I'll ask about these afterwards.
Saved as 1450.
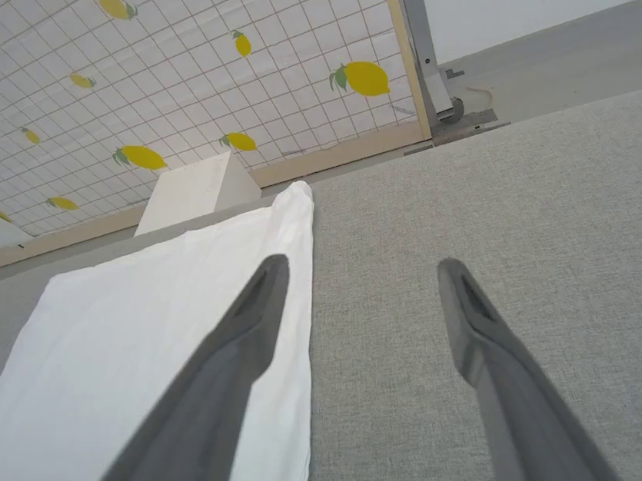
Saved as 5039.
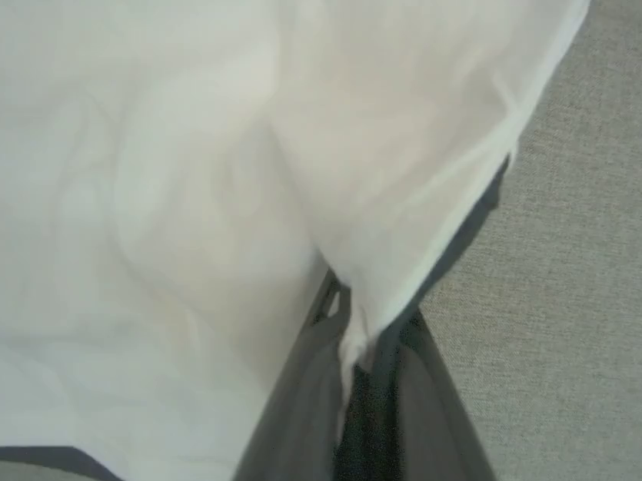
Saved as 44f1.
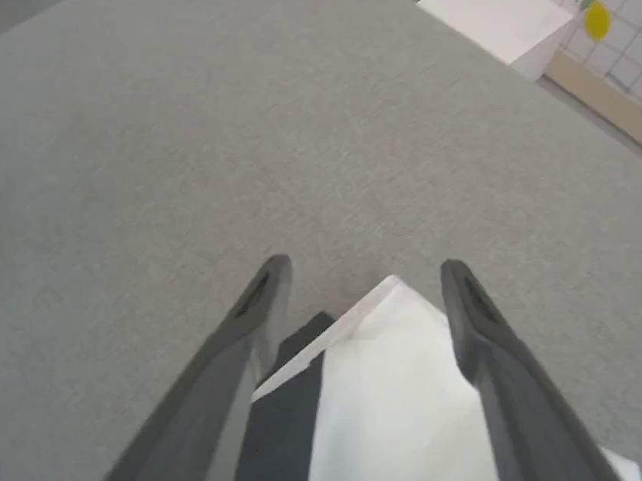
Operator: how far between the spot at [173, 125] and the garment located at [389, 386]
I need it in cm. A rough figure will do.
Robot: Approx. 25cm.
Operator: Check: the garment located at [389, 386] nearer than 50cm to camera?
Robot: Yes.
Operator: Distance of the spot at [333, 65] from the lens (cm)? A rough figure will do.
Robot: Approx. 32cm.
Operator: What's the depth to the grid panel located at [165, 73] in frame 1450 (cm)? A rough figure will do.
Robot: Approx. 80cm.
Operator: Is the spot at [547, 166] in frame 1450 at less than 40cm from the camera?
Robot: Yes.
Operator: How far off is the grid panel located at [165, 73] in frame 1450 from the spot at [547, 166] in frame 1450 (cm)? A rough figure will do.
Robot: Approx. 78cm.
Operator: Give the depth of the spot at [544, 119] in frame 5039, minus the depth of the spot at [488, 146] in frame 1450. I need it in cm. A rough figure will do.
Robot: -19cm.
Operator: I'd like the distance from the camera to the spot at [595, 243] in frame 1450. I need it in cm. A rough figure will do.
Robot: Approx. 23cm.
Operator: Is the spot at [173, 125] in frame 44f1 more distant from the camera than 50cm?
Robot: No.
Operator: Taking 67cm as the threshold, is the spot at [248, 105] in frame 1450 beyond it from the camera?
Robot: Yes.
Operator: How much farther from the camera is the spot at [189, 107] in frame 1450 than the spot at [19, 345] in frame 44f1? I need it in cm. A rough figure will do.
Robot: 62cm.
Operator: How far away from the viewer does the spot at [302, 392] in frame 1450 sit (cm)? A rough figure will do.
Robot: Approx. 25cm.
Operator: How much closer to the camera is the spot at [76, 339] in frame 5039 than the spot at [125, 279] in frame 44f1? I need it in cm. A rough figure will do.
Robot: 11cm.
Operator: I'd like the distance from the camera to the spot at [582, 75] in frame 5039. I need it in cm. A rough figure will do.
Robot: Approx. 14cm.
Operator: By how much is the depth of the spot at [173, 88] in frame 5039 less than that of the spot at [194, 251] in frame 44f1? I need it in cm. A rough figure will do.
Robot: 12cm.
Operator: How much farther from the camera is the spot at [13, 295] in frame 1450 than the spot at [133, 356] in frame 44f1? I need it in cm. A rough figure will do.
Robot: 28cm.
